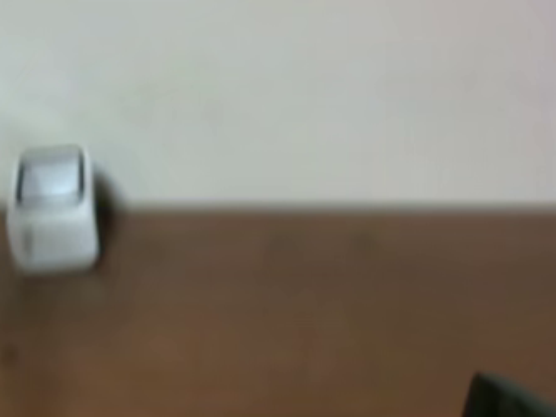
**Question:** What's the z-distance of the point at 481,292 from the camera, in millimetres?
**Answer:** 524 millimetres

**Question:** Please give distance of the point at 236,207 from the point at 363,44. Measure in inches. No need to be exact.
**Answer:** 9 inches

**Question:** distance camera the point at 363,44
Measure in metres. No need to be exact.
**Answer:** 0.59 metres

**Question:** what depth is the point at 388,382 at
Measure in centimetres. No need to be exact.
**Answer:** 42 centimetres

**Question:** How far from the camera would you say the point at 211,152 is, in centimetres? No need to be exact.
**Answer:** 63 centimetres

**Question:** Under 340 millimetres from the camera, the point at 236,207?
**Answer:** Nope

